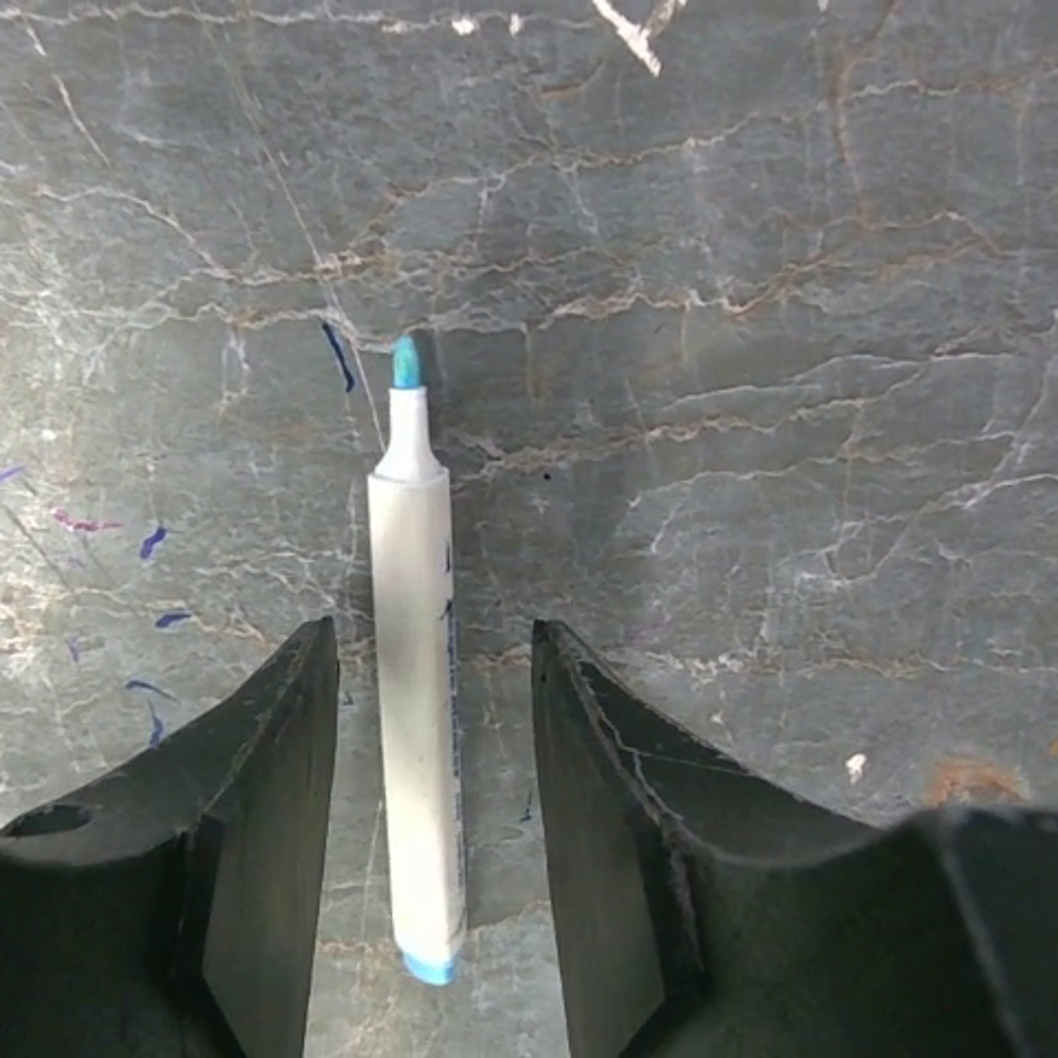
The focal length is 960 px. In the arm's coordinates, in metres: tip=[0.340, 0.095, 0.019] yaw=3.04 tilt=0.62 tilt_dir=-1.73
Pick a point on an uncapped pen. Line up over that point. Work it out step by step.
Uncapped pen: at (417, 706)
Going straight down, the gripper lands at: (434, 631)
Offset right in the image ≈ -0.003 m
Offset up in the image ≈ -0.014 m
Image right, in the arm's axes = (cos(yaw), sin(yaw)) = (cos(3.04), sin(3.04)) = (-0.995, 0.101)
Image up, in the arm's axes = (-sin(yaw), cos(yaw)) = (-0.101, -0.995)
Move = offset right × image right + offset up × image up = -0.003 × (-0.995, 0.101) + (-0.014) × (-0.101, -0.995) = (0.004, 0.014) m
Goal = tip + move = (0.340, 0.095) + (0.004, 0.014) = (0.344, 0.109) m
Distance to move = √(0.004² + 0.014²) = 0.015 m
Lined up before the move (within 0.02 m)? 0.015 < 0.02, so yes
